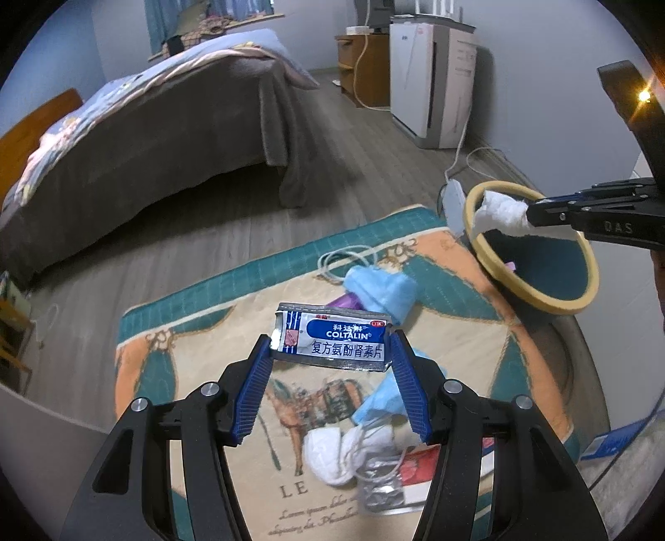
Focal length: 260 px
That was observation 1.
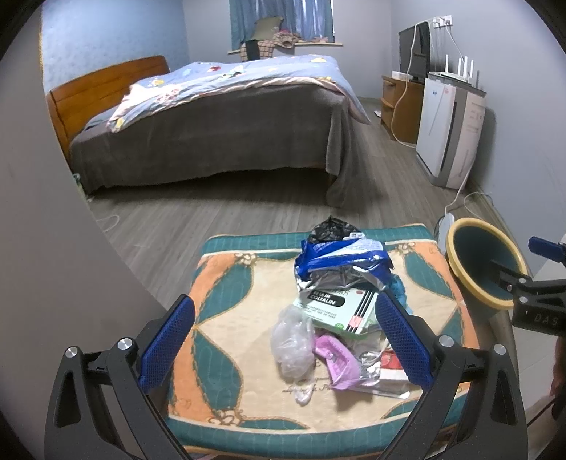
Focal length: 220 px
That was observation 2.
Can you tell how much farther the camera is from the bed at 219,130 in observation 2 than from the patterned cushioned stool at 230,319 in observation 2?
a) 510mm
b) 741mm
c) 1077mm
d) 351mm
a
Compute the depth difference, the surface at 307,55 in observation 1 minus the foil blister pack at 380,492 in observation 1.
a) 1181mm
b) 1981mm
b
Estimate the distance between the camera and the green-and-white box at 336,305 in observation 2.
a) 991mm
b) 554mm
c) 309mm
c
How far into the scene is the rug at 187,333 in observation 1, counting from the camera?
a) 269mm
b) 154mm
a
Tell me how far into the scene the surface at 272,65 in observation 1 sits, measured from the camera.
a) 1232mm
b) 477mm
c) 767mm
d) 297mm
b
